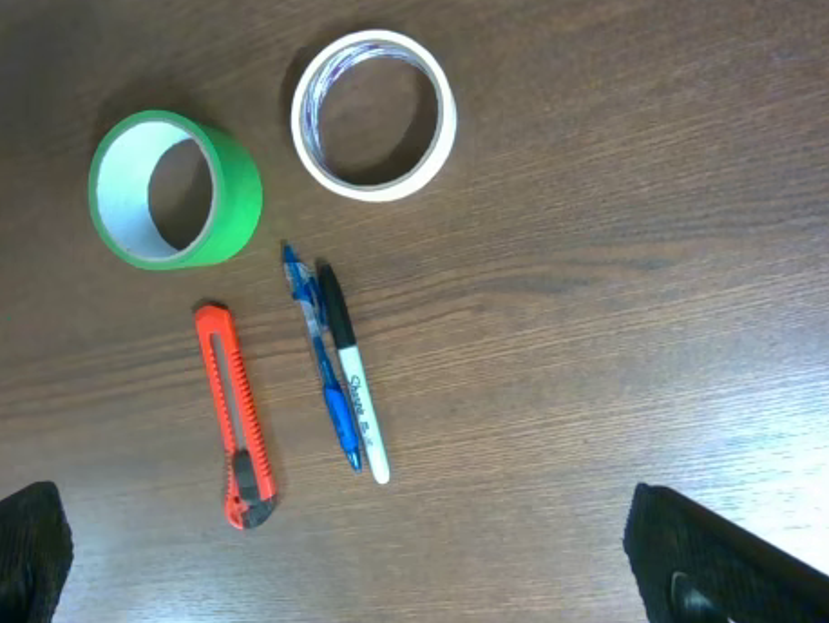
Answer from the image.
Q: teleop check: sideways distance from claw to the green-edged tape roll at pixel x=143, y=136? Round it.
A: It's 13 cm left.
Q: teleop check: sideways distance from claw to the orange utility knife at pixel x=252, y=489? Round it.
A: It's 7 cm left.
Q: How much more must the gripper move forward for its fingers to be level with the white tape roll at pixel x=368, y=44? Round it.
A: Looks like 28 cm.
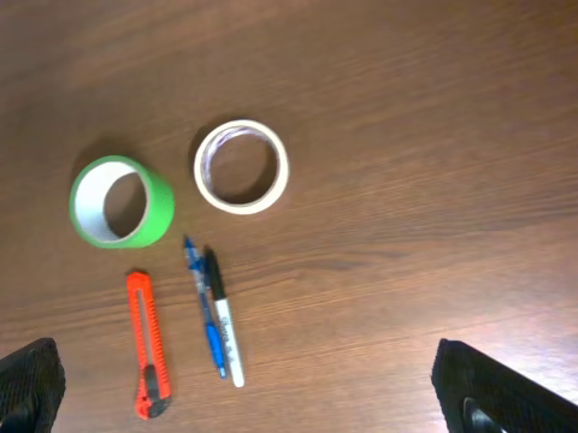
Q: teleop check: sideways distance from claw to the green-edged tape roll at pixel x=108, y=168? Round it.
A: It's 15 cm left.
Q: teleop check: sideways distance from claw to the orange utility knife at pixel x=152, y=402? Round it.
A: It's 10 cm left.
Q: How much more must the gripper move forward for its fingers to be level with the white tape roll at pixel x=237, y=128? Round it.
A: Looks like 32 cm.
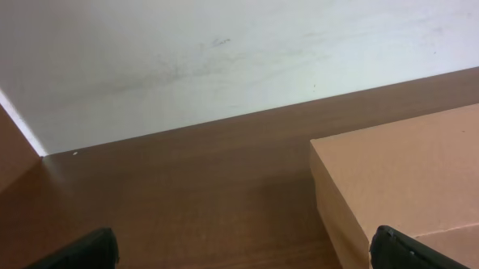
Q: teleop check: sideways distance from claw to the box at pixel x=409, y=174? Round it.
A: It's 13 cm right.
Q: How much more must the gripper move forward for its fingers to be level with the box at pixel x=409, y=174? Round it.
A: Looks like 11 cm.
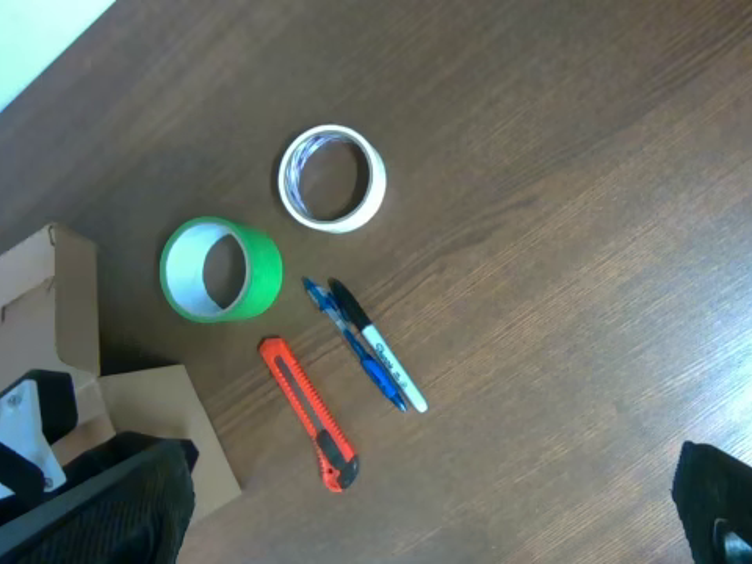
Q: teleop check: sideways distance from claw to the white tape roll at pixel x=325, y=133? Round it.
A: It's 10 cm left.
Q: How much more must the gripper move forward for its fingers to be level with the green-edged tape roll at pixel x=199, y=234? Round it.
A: Looks like 35 cm.
